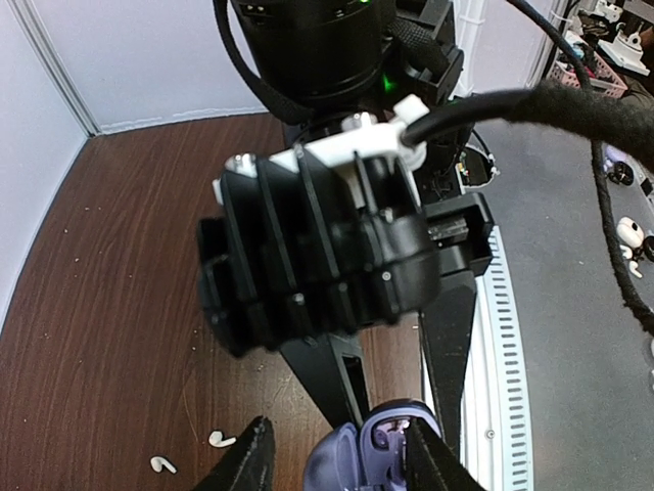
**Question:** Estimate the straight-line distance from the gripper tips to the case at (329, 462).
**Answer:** 0.4 in, roughly.

